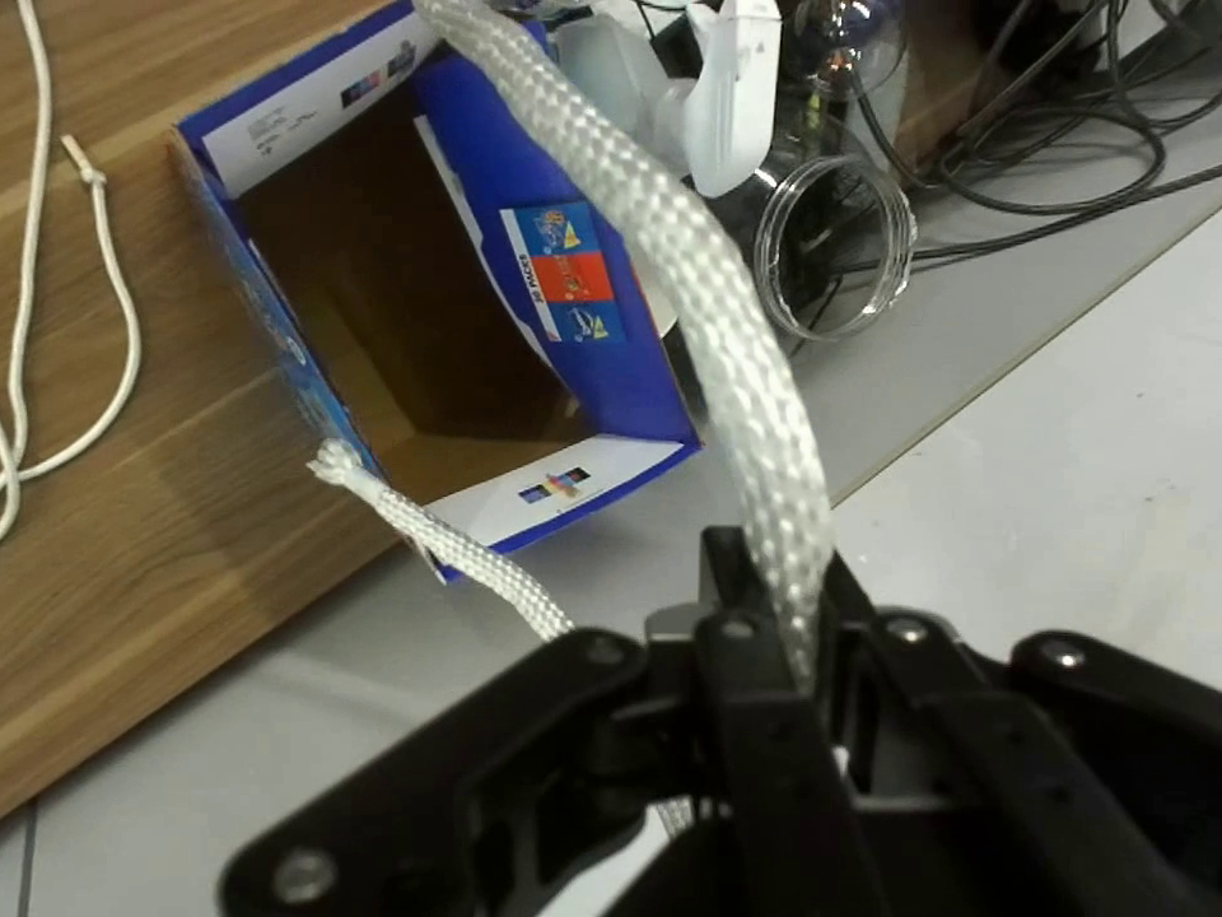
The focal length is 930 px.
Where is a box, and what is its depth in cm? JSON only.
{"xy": [428, 263], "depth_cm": 63.7}
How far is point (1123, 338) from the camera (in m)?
0.583
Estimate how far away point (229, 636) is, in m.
0.660
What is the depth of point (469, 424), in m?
0.650
